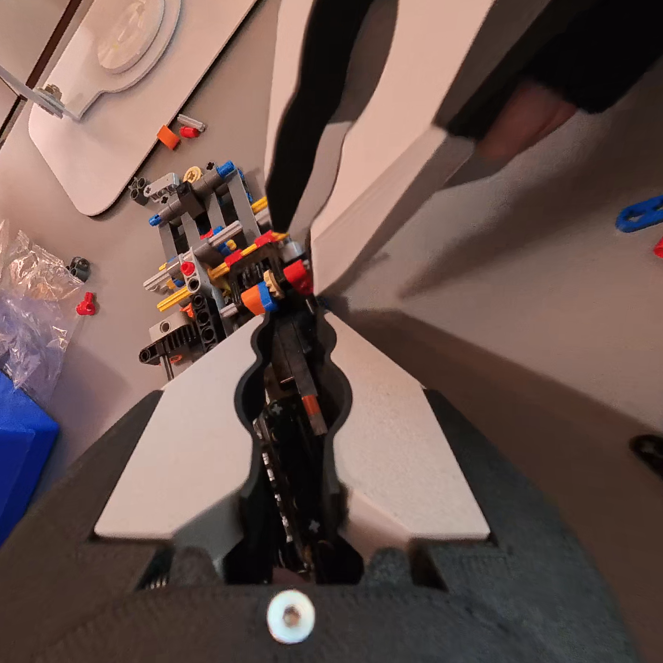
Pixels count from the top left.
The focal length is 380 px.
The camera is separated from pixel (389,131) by 8.7 centimeters.
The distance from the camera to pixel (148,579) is 5.3 centimeters.
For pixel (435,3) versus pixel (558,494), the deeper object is pixel (558,494).
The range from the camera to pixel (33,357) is 24.0 centimeters.
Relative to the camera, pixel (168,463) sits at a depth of 7.0 centimeters.
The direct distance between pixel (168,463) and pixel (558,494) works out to 12.1 centimeters.
